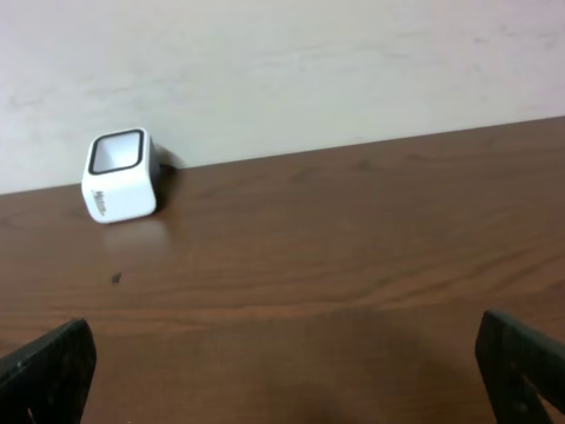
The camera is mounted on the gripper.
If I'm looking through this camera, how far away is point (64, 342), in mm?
83 mm
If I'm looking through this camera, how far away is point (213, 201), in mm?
518 mm
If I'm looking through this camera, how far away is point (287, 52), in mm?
539 mm
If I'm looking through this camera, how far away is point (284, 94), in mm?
569 mm
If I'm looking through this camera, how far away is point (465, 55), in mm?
542 mm
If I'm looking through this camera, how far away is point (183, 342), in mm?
318 mm
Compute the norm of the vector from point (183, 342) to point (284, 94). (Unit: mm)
389 mm
